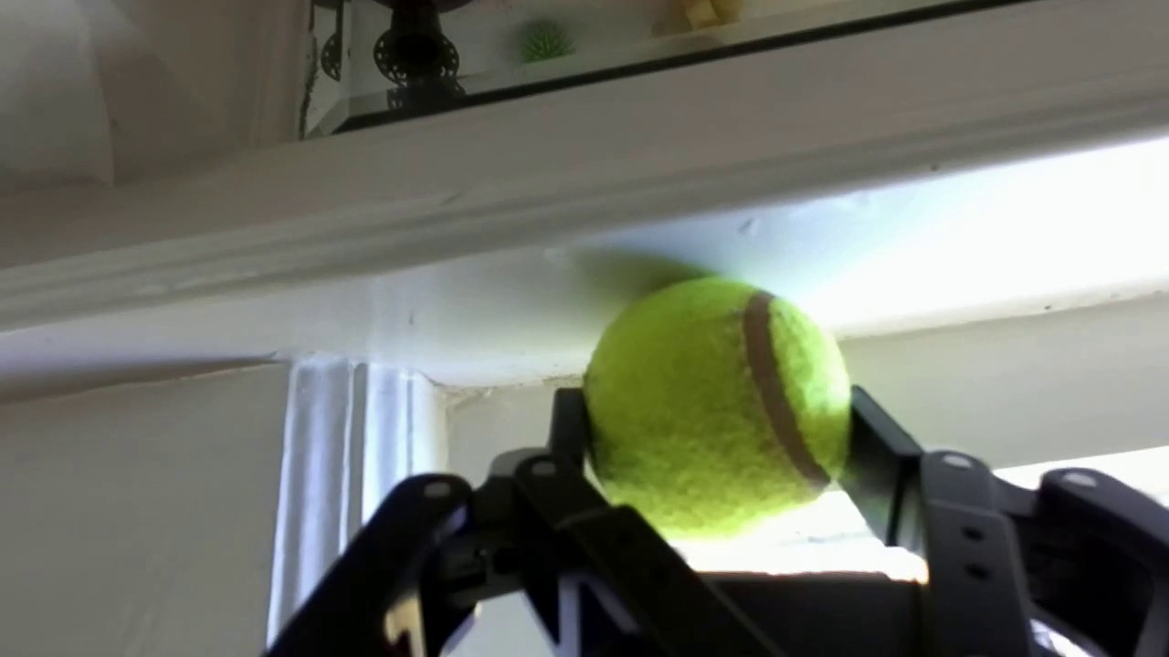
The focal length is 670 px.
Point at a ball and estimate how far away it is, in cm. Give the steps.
Pixel: (703, 411)
Edge pixels: (706, 275), (733, 538)
Size in the image = √((733 - 706)² + (538 - 275)²) = 264 px
Real size ≈ 5.8 cm
Depth = focal length · real size / size in the image = 670 · 5.8 / 264 = 14.7 cm
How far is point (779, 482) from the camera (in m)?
0.135
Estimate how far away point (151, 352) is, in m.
0.178
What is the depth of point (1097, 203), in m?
0.159
